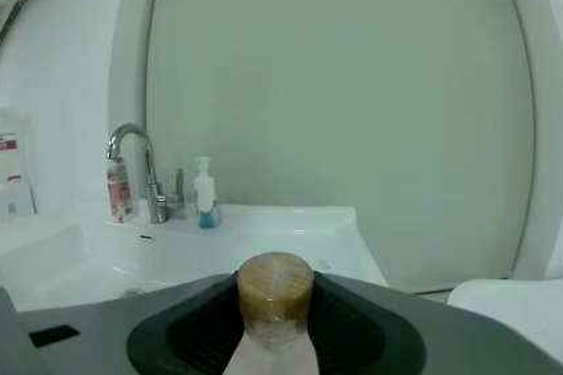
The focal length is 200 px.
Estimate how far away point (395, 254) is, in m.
0.611
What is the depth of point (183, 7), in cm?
63.2
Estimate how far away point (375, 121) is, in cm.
57.5
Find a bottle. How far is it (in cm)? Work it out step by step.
Position in the image: (206, 194)
Edges: (200, 157), (210, 228)
Span in the image = sqrt((210 - 200)^2 + (228 - 157)^2) = 72 px
Physical span: about 16.9 cm
Depth = focal length * physical span / span in the image = 200 * 16.9 / 72 = 46.9 cm
